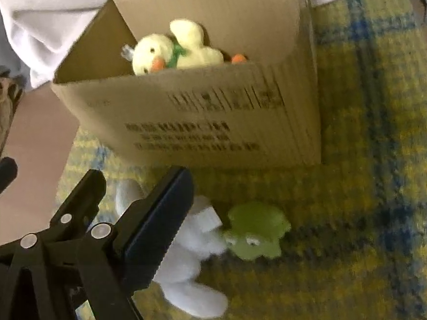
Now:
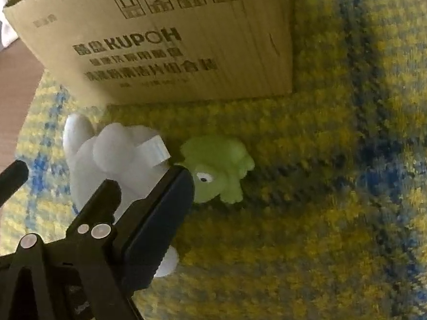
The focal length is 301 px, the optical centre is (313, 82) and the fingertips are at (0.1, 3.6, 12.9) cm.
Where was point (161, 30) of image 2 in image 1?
[212, 123]
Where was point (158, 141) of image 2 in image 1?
[211, 211]
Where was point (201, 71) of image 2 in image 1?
[245, 151]
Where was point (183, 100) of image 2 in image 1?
[224, 167]
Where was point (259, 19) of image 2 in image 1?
[297, 118]
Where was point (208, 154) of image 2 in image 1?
[254, 221]
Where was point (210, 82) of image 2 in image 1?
[252, 158]
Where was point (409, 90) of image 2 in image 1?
[421, 160]
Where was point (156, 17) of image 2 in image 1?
[209, 113]
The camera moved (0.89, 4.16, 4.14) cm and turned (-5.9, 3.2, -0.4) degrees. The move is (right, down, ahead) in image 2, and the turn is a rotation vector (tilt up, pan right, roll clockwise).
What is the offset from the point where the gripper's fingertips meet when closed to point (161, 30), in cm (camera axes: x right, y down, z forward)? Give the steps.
In image 1: (212, 123)
Lens distortion: too large to triangulate
Depth by eye ≈ 17.6 cm
Right of the camera ≈ -9.9 cm
Down from the camera ≈ -3.4 cm
From the fingertips = (right, down, depth) - fingertips = (-9.9, -3.4, 17.6) - (0.1, 3.6, 12.9) = (-10.0, -7.0, 4.7) cm
Between the fingers? no
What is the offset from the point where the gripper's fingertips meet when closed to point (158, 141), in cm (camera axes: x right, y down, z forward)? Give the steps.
In image 1: (211, 211)
Lens distortion: too large to triangulate
Depth by eye ≈ 18.1 cm
Right of the camera ≈ -10.4 cm
Down from the camera ≈ 4.0 cm
From the fingertips = (right, down, depth) - fingertips = (-10.4, 4.0, 18.1) - (0.1, 3.6, 12.9) = (-10.5, 0.4, 5.2) cm
Between the fingers? no
